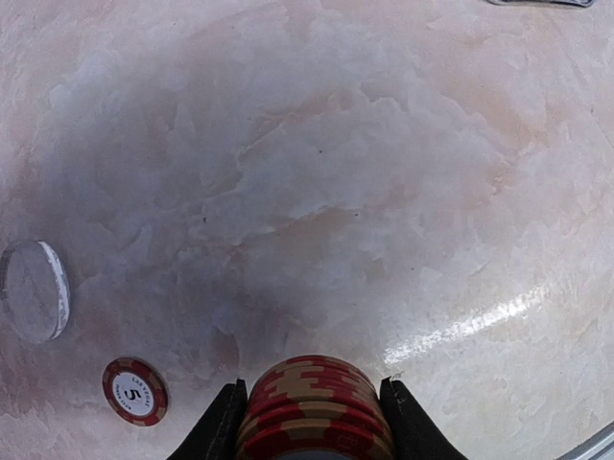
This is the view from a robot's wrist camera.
**Question:** distance from camera to the pale translucent disc near <34, 290>? Tell me briefly.
**Answer:** The depth is 14.6 cm.

**Question:** How far is it from point <118, 89> over to the pale translucent disc near <34, 290>? Tell me briefly.
**Answer:** About 12.2 cm.

**Question:** So how far is point <106, 166> from point <507, 407>? Tell me briefly.
**Answer:** My estimate is 24.3 cm.

**Question:** What depth does the camera see point <507, 407> at? Tell me briefly.
**Answer:** Estimated at 13.9 cm.

**Question:** For this image, determine the depth of point <114, 428>. Tell me briefly.
**Answer:** About 14.9 cm.

**Question:** At what distance from the camera does point <118, 89> appear? Tell me briefly.
**Answer:** It's roughly 15.1 cm from the lens.

**Question:** Please report the distance between the lens and point <106, 166>. Tell me briefly.
**Answer:** Around 15.0 cm.

